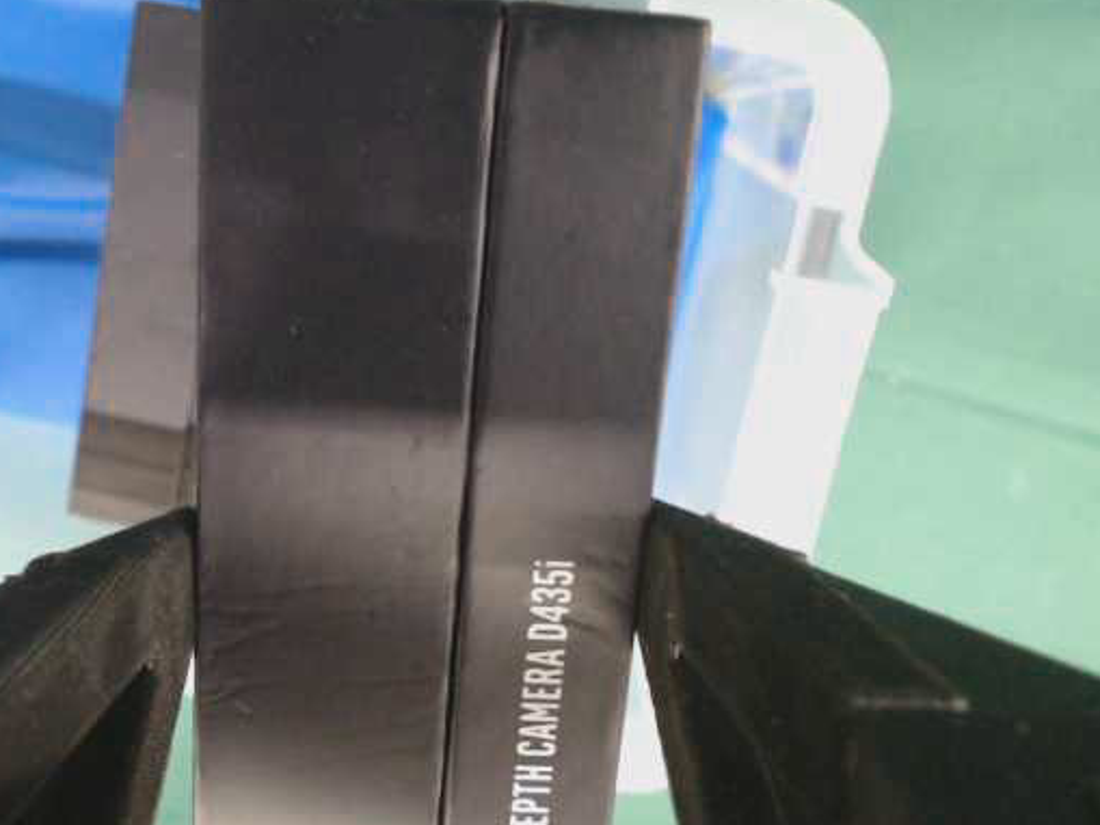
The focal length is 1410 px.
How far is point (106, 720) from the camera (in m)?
0.131
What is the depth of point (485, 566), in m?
0.155
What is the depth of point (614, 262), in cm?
14.4
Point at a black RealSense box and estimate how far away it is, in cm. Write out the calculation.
Position in the image: (601, 85)
Endpoints: (470, 478), (649, 496)
Size in pixels = √((649 − 470)² + (496 − 478)²) = 180 px
Actual size ≈ 1.9 cm
Depth = focal length × actual size / size in pixels = 1410 × 1.9 / 180 = 14.9 cm
